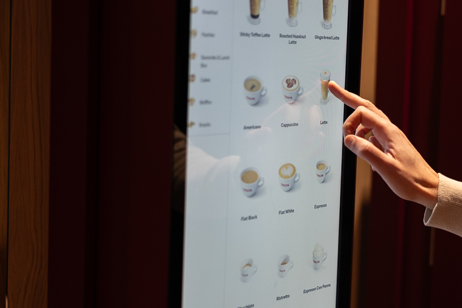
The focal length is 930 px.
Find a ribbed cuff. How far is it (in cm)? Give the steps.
Position in the image: (455, 208)
Endpoints: (455, 234), (456, 181)
Size in the image = sqrt((456 - 455)^2 + (234 - 181)^2) = 53 px
Physical size: about 8.0 cm
Distance from the camera = focal length * physical size / size in the image = 930 * 8.0 / 53 = 140.4 cm
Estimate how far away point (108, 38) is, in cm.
126.5
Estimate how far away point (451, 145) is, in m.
1.758
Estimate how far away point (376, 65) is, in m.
1.726
